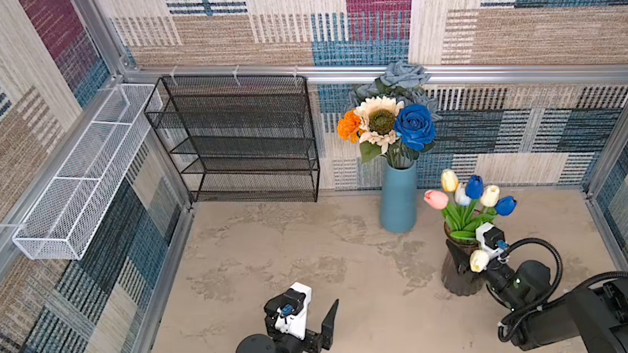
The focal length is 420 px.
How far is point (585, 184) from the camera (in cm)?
128.8
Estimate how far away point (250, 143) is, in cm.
114.7
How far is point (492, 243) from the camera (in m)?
0.787
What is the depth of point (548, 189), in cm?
128.6
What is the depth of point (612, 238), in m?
1.198
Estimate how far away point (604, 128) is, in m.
1.141
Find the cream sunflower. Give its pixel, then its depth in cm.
(378, 121), 78.0 cm
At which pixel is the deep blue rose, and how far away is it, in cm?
(417, 125), 70.6 cm
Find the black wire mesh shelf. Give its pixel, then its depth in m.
(240, 139), 1.130 m
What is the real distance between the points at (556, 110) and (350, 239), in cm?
63.1
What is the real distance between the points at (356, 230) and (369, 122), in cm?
42.6
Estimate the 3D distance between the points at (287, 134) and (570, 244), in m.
0.807
